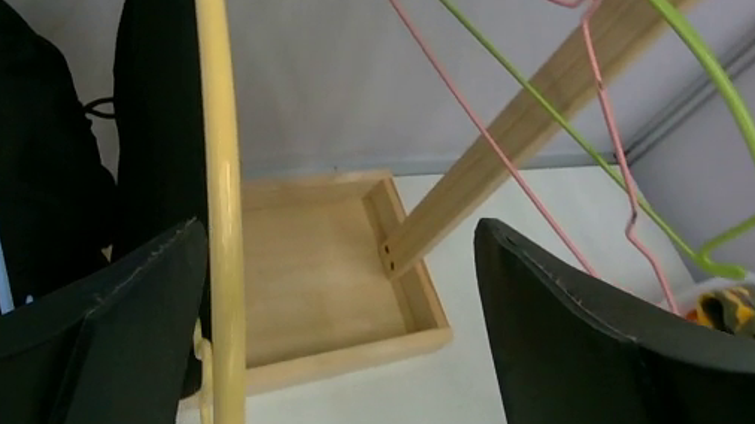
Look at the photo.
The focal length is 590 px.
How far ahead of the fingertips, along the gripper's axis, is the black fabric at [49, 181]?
About 11.1cm

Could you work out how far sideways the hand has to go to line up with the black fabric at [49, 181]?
15.7cm left

